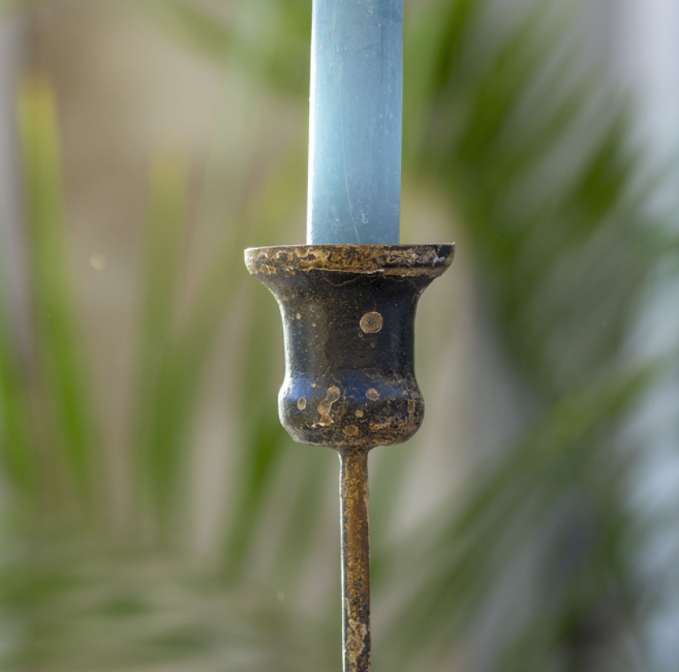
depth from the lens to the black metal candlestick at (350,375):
25.5 centimetres
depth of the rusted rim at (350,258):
24.2 centimetres
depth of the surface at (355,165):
25.5 centimetres
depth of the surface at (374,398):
25.2 centimetres
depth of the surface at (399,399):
25.4 centimetres
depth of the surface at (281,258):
24.7 centimetres
